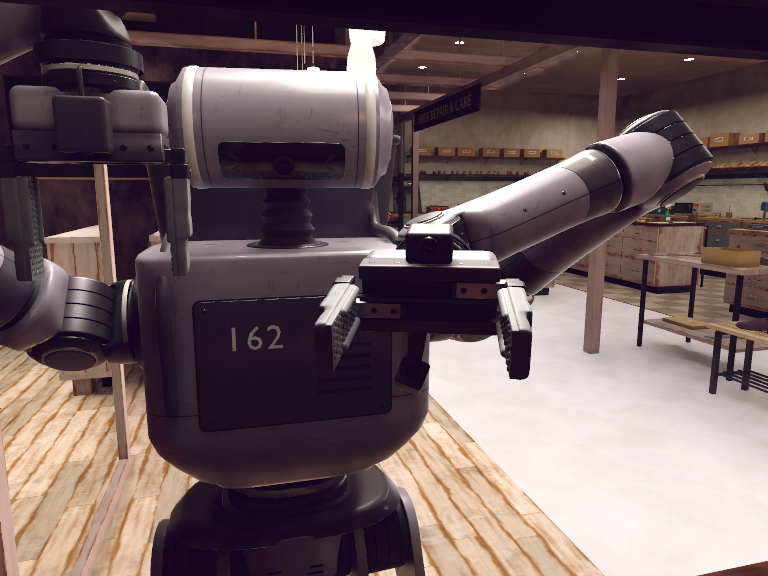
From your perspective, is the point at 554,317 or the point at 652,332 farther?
the point at 554,317

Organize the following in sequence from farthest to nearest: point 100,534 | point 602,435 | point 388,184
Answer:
point 602,435 > point 100,534 > point 388,184

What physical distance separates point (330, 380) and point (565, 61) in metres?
8.824

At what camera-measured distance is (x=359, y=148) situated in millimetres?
600

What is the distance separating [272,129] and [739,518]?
2504mm

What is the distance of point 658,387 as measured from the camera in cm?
372.4

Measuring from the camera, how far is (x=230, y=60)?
531.6 cm

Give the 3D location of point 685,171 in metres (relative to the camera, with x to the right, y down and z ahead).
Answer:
(0.303, -0.117, 0.559)

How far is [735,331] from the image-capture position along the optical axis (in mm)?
3400

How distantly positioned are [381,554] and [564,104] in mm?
11477

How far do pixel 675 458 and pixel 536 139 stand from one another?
9.197 metres

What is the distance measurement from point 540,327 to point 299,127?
200.05 inches

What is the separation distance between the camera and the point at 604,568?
76.10 inches

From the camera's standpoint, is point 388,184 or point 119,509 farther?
point 119,509

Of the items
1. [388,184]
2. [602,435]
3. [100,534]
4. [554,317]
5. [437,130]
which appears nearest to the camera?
[388,184]

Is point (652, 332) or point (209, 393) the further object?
point (652, 332)

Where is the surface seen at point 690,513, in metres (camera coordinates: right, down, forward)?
(1.245, 0.916, 2.264)

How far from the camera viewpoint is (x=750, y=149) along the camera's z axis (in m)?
8.578

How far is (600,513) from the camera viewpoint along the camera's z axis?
2.264 metres

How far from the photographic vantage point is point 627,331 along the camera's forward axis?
5.222 metres

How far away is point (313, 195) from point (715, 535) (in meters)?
2.176

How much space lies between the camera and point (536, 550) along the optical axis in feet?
6.650

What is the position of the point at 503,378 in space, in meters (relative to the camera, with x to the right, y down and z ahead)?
(0.837, 0.634, 3.904)
